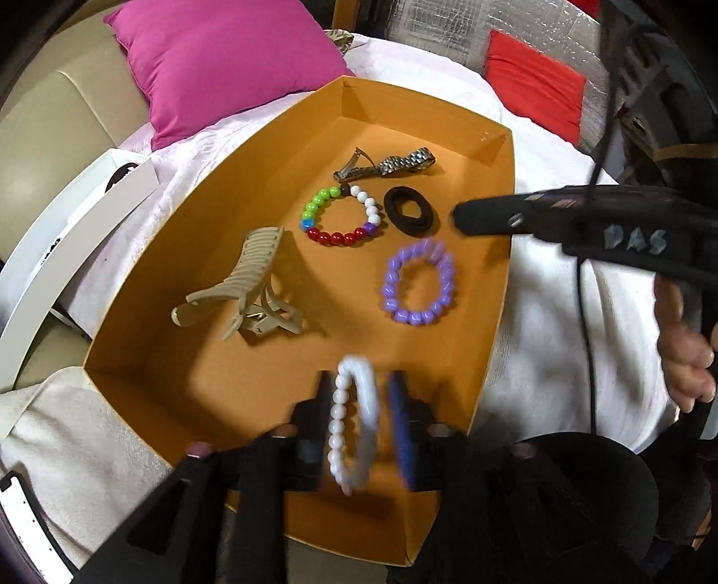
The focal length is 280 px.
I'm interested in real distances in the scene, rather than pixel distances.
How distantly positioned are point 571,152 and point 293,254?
0.760 metres

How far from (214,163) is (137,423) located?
25.6cm

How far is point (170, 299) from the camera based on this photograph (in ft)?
0.517

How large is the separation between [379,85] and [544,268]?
26.0 centimetres

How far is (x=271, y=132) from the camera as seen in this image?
18.6 centimetres

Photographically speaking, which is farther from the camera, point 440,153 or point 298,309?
point 440,153

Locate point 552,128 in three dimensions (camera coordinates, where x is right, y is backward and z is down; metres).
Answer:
(0.636, -0.587, -0.590)

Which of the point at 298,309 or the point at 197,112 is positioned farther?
the point at 197,112

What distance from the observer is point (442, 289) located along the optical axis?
190mm

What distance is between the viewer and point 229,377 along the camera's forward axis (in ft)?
0.513

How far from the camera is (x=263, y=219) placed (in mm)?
204

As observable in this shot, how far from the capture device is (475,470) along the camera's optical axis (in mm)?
62

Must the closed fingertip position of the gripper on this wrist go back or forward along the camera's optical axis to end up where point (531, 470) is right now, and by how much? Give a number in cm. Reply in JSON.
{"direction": "back", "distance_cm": 7.4}

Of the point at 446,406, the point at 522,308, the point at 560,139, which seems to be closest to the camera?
the point at 446,406

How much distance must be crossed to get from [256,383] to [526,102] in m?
1.013

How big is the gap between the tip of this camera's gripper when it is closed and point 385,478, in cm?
6.9

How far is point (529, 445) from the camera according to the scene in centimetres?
6.8

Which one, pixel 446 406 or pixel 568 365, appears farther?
pixel 568 365

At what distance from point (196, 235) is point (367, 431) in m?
0.164

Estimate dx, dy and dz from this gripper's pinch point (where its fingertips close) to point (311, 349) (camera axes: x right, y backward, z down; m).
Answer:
(-0.029, -0.038, -0.009)

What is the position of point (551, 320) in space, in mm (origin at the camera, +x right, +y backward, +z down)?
(167, -197, 11)

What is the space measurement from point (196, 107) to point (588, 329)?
1.717ft

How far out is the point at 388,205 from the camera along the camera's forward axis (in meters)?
0.209

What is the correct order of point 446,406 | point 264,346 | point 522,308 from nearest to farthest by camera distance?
point 446,406 < point 264,346 < point 522,308

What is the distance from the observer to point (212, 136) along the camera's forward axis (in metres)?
0.261

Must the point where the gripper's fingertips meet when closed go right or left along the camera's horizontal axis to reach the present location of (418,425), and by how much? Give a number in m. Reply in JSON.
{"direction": "right", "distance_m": 0.020}

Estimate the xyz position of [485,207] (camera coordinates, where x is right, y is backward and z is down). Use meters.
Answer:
(0.060, -0.114, -0.047)
